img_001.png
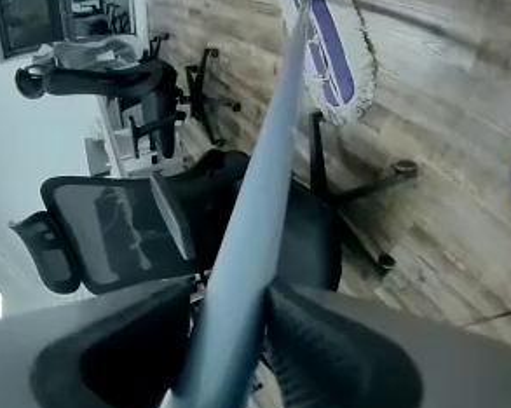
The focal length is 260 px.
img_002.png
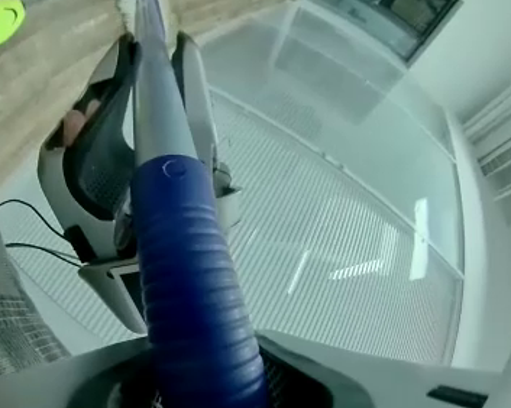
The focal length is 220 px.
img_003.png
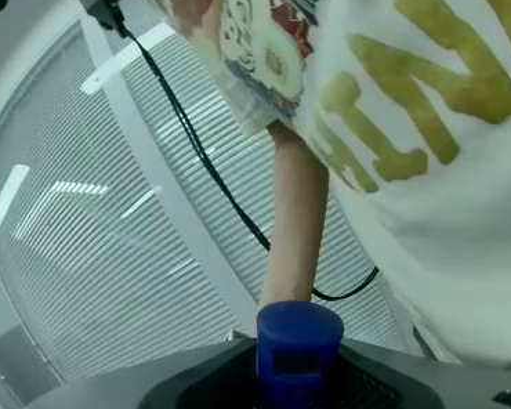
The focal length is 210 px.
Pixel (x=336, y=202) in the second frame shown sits 108.5 centimetres from the camera.
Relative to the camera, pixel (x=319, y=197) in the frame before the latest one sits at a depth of 106.1 centimetres.
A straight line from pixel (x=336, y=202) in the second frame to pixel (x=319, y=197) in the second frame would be 10.1 centimetres long.
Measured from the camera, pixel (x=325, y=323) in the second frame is 81.1 centimetres away.
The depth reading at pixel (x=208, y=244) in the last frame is 71.8 centimetres.
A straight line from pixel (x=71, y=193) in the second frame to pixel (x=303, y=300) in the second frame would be 87.5 centimetres long.
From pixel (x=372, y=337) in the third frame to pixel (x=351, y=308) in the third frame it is 18.8 centimetres.
